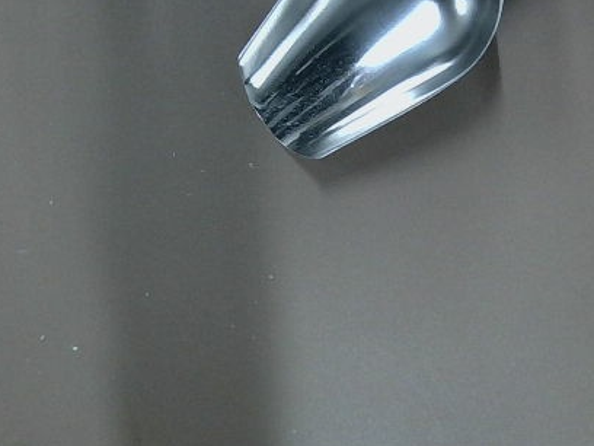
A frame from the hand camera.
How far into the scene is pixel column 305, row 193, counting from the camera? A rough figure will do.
375 mm.
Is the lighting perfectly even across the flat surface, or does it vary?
It varies, with a darker shadowy band running down the left part of the surface.
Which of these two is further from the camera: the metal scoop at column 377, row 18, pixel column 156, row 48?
Pixel column 156, row 48.
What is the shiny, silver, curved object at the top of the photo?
It looks like a metal scoop.
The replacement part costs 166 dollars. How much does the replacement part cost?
166 dollars
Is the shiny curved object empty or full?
Empty
